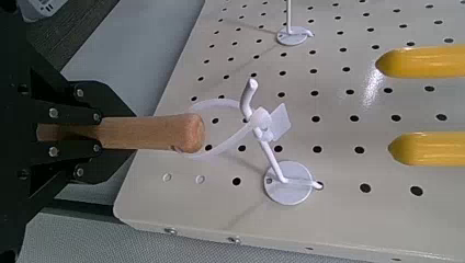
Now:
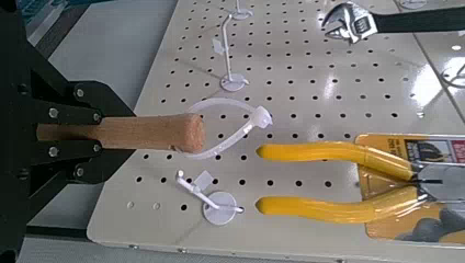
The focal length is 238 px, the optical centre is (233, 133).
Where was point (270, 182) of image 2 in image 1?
[359, 149]
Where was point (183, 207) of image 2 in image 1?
[236, 181]
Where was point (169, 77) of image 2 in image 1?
[213, 37]
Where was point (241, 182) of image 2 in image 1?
[316, 149]
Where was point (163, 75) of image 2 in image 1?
[206, 36]
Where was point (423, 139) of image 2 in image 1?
out of view
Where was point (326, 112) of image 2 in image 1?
hidden
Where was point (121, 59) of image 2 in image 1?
[159, 31]
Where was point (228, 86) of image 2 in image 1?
[286, 39]
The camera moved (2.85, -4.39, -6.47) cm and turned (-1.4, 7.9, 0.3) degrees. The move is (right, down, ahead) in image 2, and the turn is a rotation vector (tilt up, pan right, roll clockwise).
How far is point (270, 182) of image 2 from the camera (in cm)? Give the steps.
In image 1: (359, 149)
Lens distortion: small
With the camera's turn undone = (359, 149) rotated by (1.4, -7.9, -0.3) degrees = (320, 142)
Parallax in x = 320 − 270 = 50 px
Pixels from centre = 320 − 233 = 87 px
Depth = (focal length × move right − pixels from centre × move ahead) / parallax = (238 × 2.85 − 87 × (-6.47)) / 50 = (678.3 − (-562.89)) / 50 = 1241.19 / 50 = 24.8 cm
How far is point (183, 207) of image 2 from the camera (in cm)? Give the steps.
In image 1: (236, 181)
Lens distortion: small
With the camera's turn undone = (236, 181) rotated by (1.4, -7.9, -0.3) degrees = (203, 175)
Parallax in y = 175 − 207 = -32 px
Pixels from centre = 175 − 133 = 42 px
Depth = (focal length × move down − pixels from centre × move ahead) / parallax = (238 × (-4.39) − 42 × (-6.47)) / (-32) = (-1044.82 − (-271.74)) / (-32) = -773.08 / (-32) = 24.2 cm
